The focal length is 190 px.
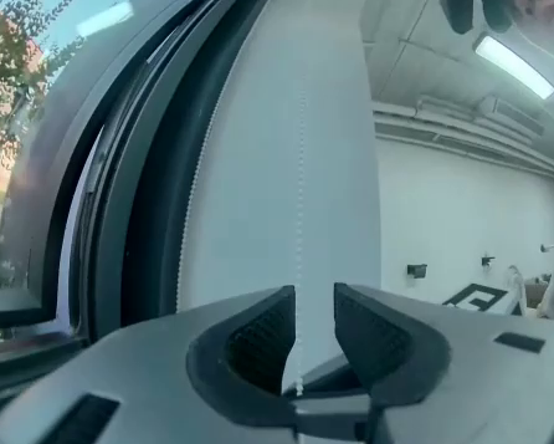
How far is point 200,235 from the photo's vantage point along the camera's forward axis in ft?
0.71

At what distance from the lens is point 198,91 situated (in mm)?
209

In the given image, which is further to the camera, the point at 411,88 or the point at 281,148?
the point at 411,88

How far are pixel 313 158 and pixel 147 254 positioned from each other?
0.21 meters

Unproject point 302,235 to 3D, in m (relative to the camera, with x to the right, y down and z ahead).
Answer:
(0.027, 0.015, 0.199)

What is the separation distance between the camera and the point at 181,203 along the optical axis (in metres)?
0.21

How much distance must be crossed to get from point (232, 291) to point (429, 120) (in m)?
2.05

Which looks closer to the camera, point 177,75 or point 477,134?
point 177,75

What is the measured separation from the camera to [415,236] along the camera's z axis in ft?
4.99

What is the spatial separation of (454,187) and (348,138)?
2.33 m

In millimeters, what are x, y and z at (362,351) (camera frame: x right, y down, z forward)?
(42, 71, 86)

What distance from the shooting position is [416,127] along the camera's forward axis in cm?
135.5

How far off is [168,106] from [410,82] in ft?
6.76

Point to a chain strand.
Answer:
[301,192]

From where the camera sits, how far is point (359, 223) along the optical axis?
19.1cm

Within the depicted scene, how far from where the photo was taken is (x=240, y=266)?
0.673 ft

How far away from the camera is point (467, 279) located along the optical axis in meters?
1.36

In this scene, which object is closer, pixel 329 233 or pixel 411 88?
pixel 329 233
